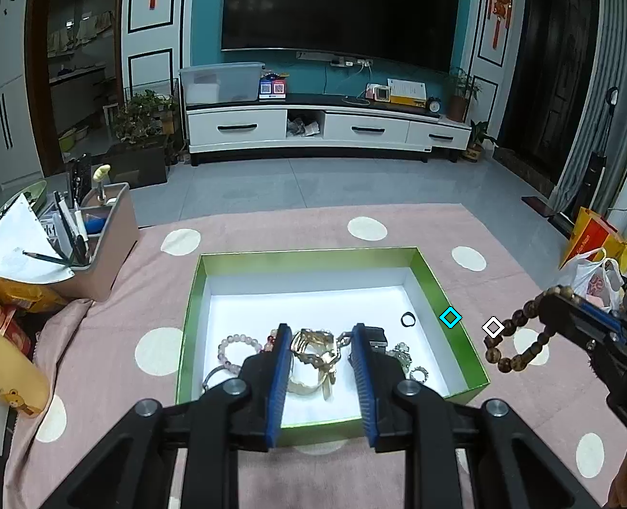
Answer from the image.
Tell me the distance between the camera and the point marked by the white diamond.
Approx. 36.3 cm.
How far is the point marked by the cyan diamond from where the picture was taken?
Approx. 29.4 cm.
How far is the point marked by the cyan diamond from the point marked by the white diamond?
Approx. 13.6 cm.
